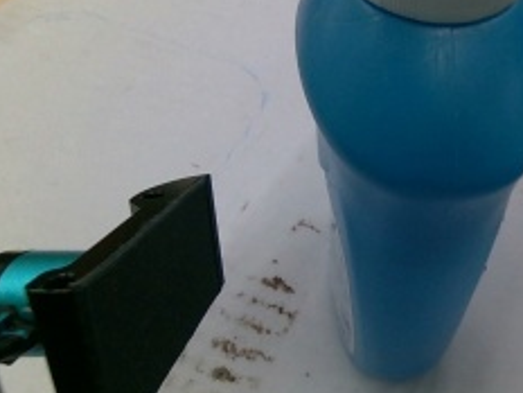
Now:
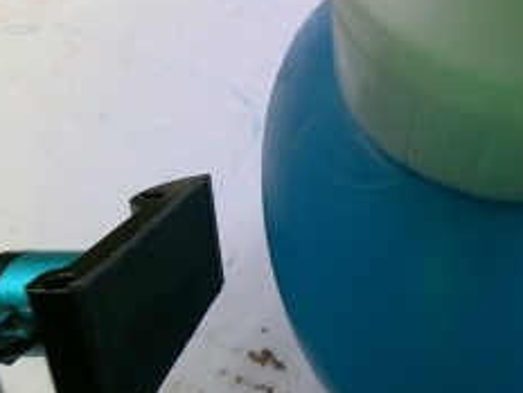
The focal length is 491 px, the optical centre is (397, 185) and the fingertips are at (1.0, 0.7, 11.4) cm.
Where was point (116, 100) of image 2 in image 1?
[138, 76]
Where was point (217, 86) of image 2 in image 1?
[228, 64]
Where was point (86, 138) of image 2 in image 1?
[113, 108]
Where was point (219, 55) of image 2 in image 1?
[229, 37]
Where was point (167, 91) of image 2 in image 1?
[184, 68]
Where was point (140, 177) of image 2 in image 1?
[162, 140]
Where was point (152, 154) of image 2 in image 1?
[172, 120]
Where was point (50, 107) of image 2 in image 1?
[80, 82]
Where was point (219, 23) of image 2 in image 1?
[228, 10]
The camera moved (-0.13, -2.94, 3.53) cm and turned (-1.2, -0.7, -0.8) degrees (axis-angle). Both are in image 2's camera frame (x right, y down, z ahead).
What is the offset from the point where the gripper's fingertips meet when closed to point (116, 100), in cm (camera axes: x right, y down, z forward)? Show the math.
In image 1: (138, 76)
Lens distortion: small
Corrected for the turn = (138, 76) rotated by (1.2, 0.7, 0.8) degrees = (146, 62)
Parallax in y = 62 − 100 = -38 px
Pixels from centre = 62 − 185 = -123 px
Depth = (focal length × move down − pixels from centre × move ahead) / parallax = (491 × (-2.94) − (-123) × 3.53) / (-38) = (-1443.54 − (-434.19)) / (-38) = -1009.35 / (-38) = 26.6 cm
Right of the camera ≈ -15.4 cm
Down from the camera ≈ -4.6 cm
From the fingertips = (right, down, depth) − fingertips = (-15.4, -4.6, 26.6) − (1.0, 0.7, 11.4) = (-16.4, -5.3, 15.2) cm
Is that point where the fingertips would close? no
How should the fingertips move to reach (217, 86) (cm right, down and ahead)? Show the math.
In image 1: (228, 64)
Lens distortion: small
Corrected for the turn = (228, 64) rotated by (1.2, 0.7, 0.8) degrees = (236, 51)
Parallax in y = 51 − 86 = -35 px
Pixels from centre = 51 − 185 = -134 px
Depth = (focal length × move down − pixels from centre × move ahead) / parallax = (491 × (-2.94) − (-134) × 3.53) / (-35) = (-1443.54 − (-473.02)) / (-35) = -970.52 / (-35) = 27.7 cm
Right of the camera = (x − centre x) × depth / focal length = (217 − 397) × 27.7 / 491 = -10.2 cm
Down from the camera = (y − centre y) × depth / focal length = (86 − 185) × 27.7 / 491 = -5.6 cm
From the fingertips = (right, down, depth) − fingertips = (-10.2, -5.6, 27.7) − (1.0, 0.7, 11.4) = (-11.2, -6.3, 16.3) cm
Is that point where the fingertips would close? no
